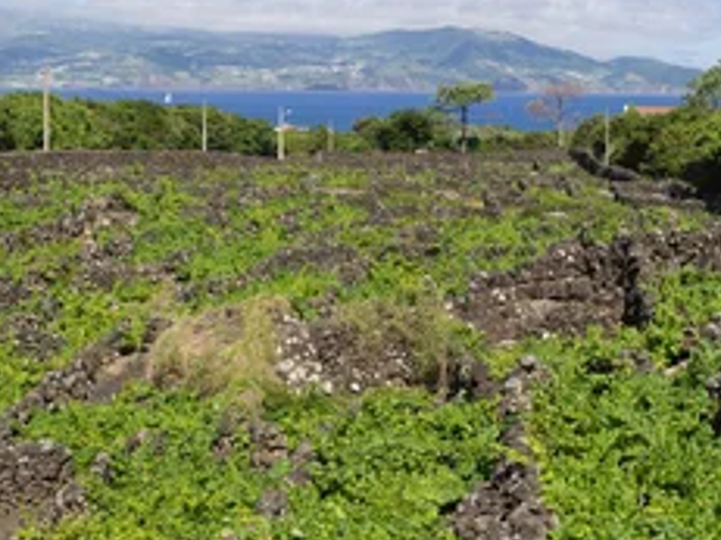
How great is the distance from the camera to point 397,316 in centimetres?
2543

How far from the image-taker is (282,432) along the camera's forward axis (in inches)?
822

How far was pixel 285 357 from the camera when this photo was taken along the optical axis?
24132 mm

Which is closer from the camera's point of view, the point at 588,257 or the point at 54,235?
the point at 588,257

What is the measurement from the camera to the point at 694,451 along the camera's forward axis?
1746 cm

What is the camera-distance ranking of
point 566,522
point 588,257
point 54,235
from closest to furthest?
point 566,522 < point 588,257 < point 54,235

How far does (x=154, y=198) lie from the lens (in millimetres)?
46458

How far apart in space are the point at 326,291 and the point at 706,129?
57765 millimetres

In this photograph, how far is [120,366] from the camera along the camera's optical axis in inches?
998

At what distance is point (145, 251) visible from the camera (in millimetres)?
36138

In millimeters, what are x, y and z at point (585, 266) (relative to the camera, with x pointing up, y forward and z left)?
(82, 31289, -5478)

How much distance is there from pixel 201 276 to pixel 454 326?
350 inches

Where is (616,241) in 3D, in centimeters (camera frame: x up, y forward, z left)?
(71, 3199, -637)

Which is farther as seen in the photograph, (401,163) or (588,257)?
(401,163)

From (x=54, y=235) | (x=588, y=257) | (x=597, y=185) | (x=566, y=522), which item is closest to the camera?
(x=566, y=522)

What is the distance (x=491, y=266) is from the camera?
103 feet

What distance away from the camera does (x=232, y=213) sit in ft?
142

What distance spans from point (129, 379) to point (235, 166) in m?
43.4

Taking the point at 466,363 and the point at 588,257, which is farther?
the point at 588,257

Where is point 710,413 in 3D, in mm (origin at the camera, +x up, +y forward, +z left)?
(-2157, 19342, -5222)

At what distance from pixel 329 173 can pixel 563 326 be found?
34.3m

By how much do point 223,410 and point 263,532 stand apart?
234 inches

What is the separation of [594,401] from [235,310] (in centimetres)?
906
